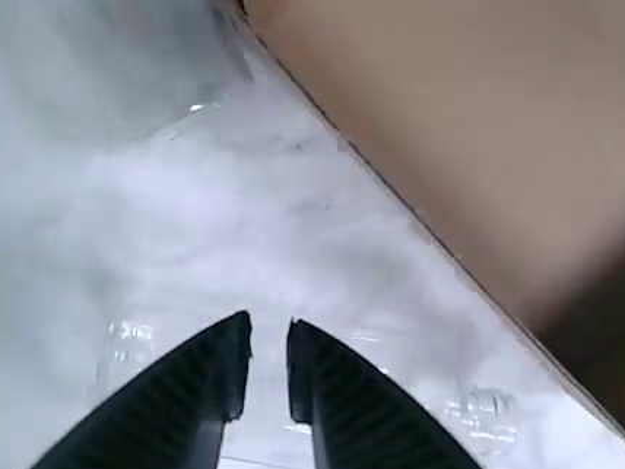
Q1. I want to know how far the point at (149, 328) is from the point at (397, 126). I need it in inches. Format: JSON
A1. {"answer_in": 3.7}

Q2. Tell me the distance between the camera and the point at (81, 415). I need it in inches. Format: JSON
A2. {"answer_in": 7.8}

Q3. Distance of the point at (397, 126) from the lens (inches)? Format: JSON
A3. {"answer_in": 7.3}

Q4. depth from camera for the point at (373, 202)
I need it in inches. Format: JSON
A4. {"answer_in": 7.5}

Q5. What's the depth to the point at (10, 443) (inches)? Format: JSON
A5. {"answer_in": 7.8}

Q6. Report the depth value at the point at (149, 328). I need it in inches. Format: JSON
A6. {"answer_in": 7.7}

